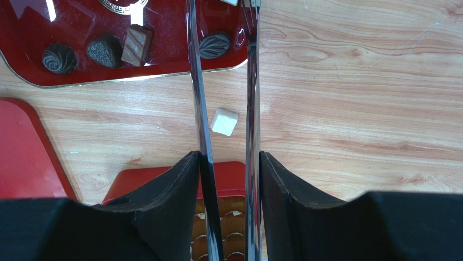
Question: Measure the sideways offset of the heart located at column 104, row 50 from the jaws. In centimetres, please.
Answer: left by 11.8 centimetres

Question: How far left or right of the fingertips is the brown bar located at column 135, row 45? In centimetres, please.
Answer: left by 8.7 centimetres

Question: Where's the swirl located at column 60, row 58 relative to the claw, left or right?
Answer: left

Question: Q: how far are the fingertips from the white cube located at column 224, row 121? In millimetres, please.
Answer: 120 millimetres

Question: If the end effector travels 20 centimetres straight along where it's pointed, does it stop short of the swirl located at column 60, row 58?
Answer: no

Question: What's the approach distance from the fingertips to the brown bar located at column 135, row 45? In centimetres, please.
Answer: 11.9 centimetres

